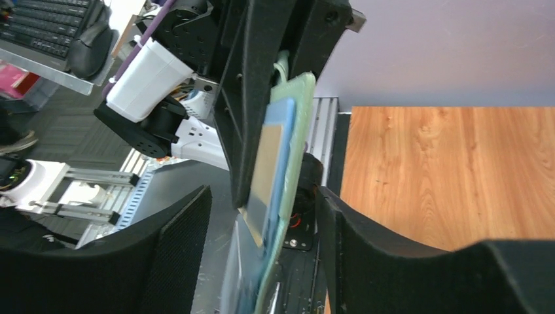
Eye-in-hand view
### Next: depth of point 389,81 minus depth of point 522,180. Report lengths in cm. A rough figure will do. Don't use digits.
fifteen centimetres

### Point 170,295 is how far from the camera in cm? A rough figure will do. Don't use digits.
nine centimetres

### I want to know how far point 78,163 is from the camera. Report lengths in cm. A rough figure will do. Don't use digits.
two hundred sixteen centimetres

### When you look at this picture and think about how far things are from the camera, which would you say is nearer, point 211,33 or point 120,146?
point 211,33

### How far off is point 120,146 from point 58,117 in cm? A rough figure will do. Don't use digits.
one hundred two centimetres

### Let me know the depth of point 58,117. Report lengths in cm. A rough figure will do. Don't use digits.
two hundred sixty-two centimetres

